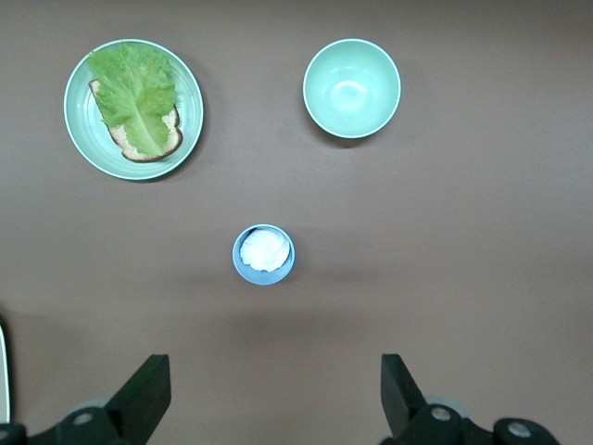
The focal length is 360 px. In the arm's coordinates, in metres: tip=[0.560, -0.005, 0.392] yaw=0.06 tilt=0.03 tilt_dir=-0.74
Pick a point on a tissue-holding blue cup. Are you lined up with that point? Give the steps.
Tissue-holding blue cup: pixel (258, 277)
Where the gripper would land: (288, 242)
Gap right in the image ~ -0.046 m
Gap up in the image ~ -0.052 m
Image right, in the arm's axes = (cos(yaw), sin(yaw)) = (cos(0.06), sin(0.06)) = (0.998, 0.060)
Image up, in the arm's axes = (-sin(yaw), cos(yaw)) = (-0.060, 0.998)
Move = gap right * image right + gap up * image up = -0.046 * (0.998, 0.060) + (-0.052) * (-0.060, 0.998) = (-0.043, -0.055) m
Target = tip + move = (0.560, -0.005) + (-0.043, -0.055) = (0.517, -0.060) m
Distance to move = sqrt((-0.043)**2 + (-0.055)**2) = 0.070 m
Lined up (within 0.02 m)? 0.070 >= 0.02, so no
